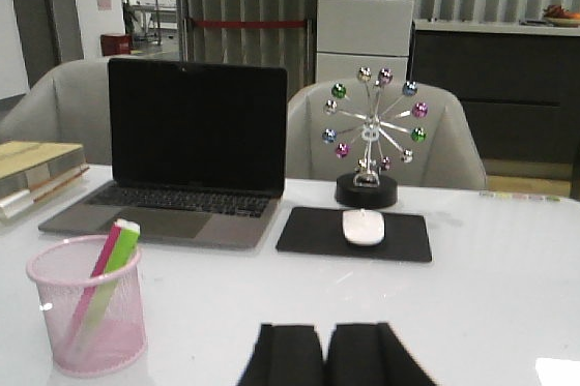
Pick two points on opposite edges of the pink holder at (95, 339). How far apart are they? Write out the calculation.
True size ≈ 12.7 cm
Edge pixels: (76, 238), (116, 370)
Apparent size = √((116 - 76)² + (370 - 238)²) = 138 px
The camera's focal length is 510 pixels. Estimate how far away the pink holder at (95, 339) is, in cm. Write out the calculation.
Distance from the camera = focal length · true size / apparent size = 510 · 12.7 / 138 = 46.9 cm
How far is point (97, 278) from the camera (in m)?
0.411
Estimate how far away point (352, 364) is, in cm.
10.1
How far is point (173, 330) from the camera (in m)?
0.513
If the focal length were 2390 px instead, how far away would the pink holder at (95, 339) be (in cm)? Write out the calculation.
Distance from the camera = focal length · true size / apparent size = 2390 · 12.7 / 138 = 219.9 cm
